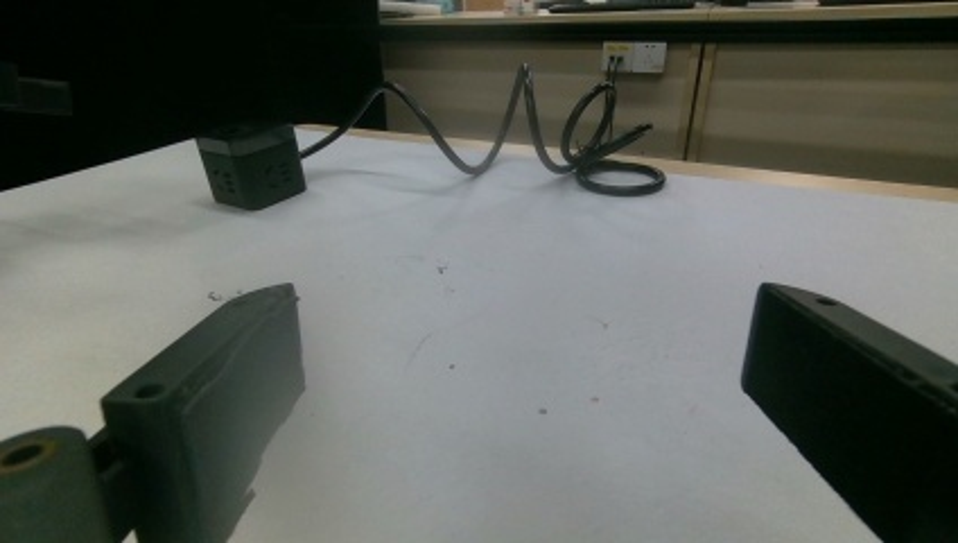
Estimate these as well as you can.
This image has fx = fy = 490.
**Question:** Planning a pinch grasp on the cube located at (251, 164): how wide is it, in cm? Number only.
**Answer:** 7.4

